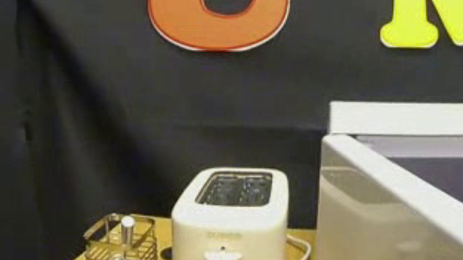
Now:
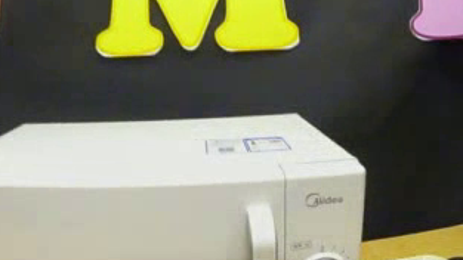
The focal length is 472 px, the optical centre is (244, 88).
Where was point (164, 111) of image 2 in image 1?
[452, 96]
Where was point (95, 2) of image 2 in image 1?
out of view
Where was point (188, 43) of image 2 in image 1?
[458, 39]
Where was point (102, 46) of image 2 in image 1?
[386, 37]
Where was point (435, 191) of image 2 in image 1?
out of view
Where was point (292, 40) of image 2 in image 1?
out of view
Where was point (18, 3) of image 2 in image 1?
out of view
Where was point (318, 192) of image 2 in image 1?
out of view
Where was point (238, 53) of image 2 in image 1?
out of view
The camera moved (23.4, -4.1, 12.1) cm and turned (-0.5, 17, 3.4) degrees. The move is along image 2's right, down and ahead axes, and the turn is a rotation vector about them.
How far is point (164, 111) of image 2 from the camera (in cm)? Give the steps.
In image 1: (452, 96)
Lens distortion: too large to triangulate
Depth by eye ≈ 77.1 cm
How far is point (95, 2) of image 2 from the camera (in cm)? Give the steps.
In image 1: out of view, so can't triangulate
Depth by eye ≈ 74.9 cm
